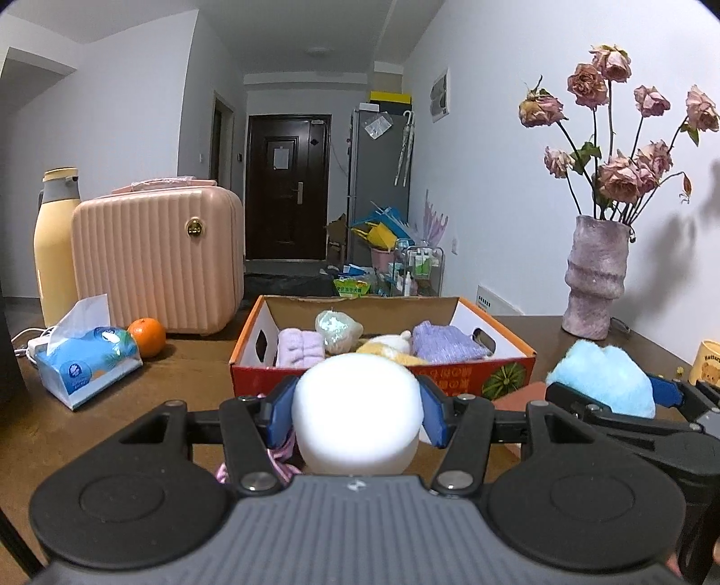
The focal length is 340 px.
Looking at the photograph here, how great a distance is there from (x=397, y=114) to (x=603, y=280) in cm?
283.5

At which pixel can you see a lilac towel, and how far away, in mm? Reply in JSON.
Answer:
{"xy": [299, 347], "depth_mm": 392}

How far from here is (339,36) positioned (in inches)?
107.50

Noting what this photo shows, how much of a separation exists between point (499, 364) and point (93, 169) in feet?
10.834

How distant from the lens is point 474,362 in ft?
1.069

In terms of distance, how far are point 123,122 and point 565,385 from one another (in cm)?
324.5

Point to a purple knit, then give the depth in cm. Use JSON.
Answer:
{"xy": [446, 344], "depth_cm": 43.4}

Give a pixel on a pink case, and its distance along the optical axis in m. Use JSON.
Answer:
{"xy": [158, 261], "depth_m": 0.445}

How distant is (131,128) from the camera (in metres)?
2.078

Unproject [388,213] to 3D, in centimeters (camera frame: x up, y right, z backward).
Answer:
(70.0, 23.6, -263.1)

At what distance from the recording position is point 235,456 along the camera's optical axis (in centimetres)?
6.9

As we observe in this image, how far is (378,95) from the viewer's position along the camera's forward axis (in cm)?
282.2

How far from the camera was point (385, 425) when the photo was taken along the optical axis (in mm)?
112

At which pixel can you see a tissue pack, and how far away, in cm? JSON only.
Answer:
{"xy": [86, 362], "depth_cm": 29.6}

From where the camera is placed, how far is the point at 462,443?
0.248ft

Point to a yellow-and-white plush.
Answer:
(387, 349)

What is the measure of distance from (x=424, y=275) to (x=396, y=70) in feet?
8.695

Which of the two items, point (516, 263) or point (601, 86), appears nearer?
point (601, 86)

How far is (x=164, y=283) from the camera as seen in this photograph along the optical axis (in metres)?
0.458

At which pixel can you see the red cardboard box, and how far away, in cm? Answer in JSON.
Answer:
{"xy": [465, 379], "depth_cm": 33.1}

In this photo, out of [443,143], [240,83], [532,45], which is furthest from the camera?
[240,83]

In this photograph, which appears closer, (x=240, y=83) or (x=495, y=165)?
(x=495, y=165)

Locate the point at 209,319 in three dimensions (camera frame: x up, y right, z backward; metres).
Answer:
(-0.029, -0.229, -0.486)
